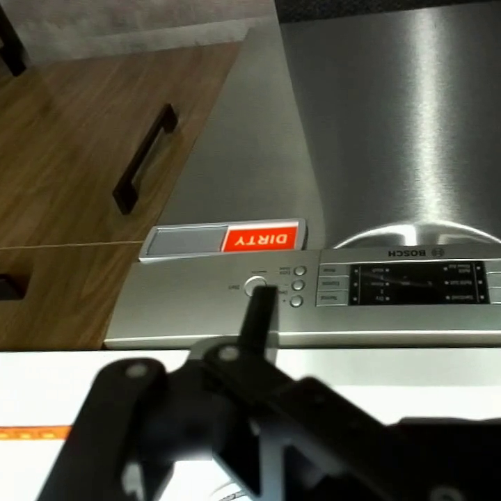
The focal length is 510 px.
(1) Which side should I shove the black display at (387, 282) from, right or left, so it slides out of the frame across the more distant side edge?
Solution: right
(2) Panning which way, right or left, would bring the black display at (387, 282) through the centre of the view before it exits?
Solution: right
